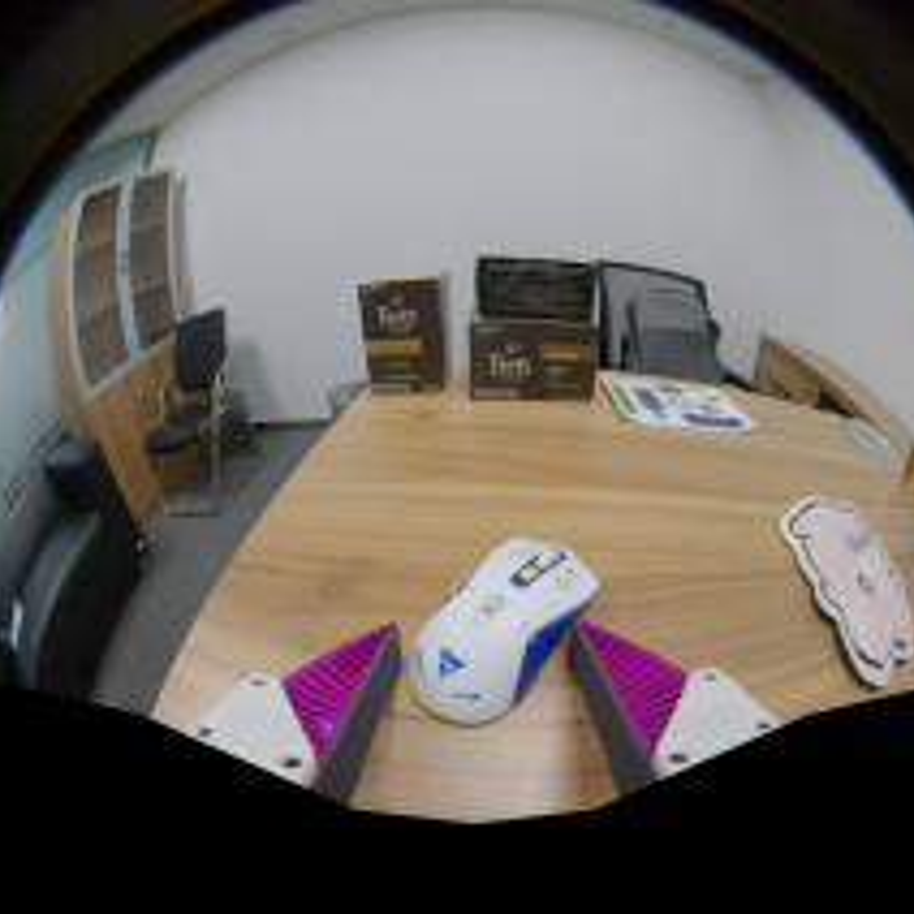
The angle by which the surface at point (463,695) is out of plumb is 42°.
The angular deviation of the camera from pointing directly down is 57°.
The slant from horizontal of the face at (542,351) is 89°.
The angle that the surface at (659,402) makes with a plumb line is 89°.
